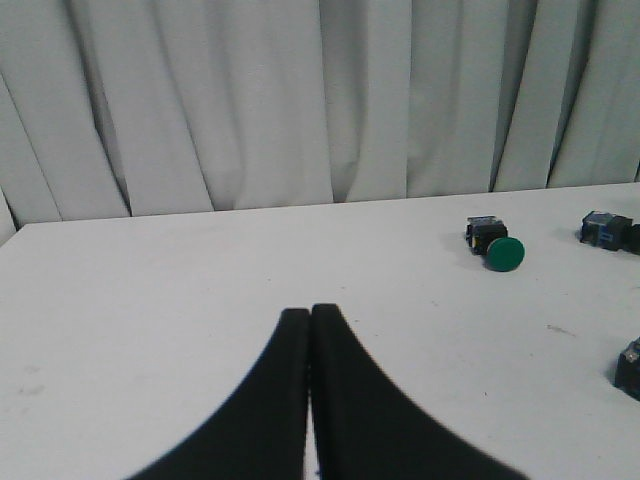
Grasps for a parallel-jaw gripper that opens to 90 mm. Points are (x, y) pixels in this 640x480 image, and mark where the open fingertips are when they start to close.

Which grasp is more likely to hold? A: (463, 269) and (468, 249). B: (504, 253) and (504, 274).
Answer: B

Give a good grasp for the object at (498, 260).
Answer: [[468, 263], [537, 260]]

